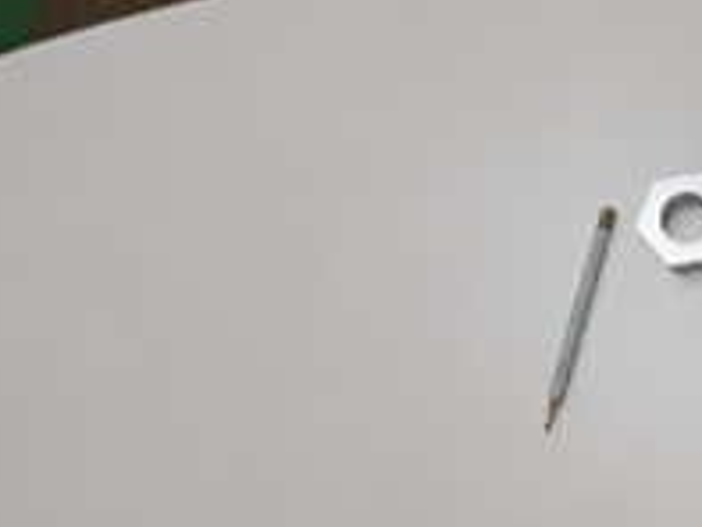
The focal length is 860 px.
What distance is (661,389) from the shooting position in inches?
14.11

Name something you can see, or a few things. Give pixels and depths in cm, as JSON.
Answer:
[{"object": "pen", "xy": [579, 311], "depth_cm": 37.7}, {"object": "nut", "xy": [671, 204], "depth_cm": 36.6}]

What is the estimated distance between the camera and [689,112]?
0.38 meters

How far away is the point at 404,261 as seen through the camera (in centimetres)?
43.2

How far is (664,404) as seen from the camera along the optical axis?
356 millimetres

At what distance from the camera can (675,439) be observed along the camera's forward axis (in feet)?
1.15

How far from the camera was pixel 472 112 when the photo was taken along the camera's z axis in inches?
17.09

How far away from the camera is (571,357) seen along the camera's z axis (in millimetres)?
374
